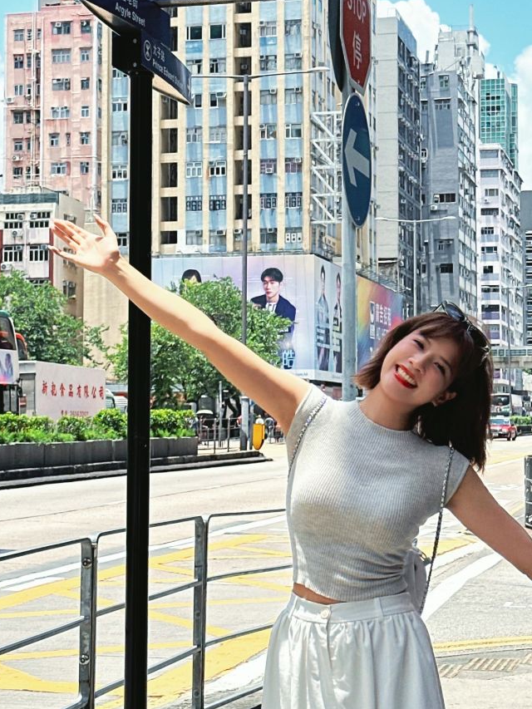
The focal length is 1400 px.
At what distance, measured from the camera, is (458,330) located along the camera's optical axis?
309cm

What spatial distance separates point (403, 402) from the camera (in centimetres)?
304

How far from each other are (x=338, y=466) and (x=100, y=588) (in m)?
8.75

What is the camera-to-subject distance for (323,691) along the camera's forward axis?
2986mm

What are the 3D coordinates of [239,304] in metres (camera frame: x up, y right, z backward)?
(2.70, -1.42, -75.54)

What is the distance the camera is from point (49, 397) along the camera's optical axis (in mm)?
40870

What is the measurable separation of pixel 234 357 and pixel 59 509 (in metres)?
19.4

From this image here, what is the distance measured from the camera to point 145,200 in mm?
4774

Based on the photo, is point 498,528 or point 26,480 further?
point 26,480

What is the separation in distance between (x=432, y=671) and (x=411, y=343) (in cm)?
70

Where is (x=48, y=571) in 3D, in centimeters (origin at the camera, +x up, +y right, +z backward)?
(-204, -205, -1332)

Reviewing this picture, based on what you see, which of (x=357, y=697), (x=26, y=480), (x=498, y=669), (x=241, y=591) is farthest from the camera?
(x=26, y=480)

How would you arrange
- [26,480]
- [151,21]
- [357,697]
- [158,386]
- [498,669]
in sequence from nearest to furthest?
[357,697]
[151,21]
[498,669]
[26,480]
[158,386]

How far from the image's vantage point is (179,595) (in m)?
9.13

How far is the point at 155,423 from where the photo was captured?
4265 cm

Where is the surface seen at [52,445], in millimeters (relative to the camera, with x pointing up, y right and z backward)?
(-2049, -4839, -31936)

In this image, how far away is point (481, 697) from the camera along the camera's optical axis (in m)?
7.46

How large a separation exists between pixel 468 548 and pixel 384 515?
13842mm

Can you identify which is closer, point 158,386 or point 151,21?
point 151,21

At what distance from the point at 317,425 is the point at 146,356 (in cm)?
170

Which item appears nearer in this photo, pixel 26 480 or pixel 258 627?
pixel 258 627

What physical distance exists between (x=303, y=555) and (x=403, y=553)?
0.71 ft

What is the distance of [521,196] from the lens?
16.2 metres
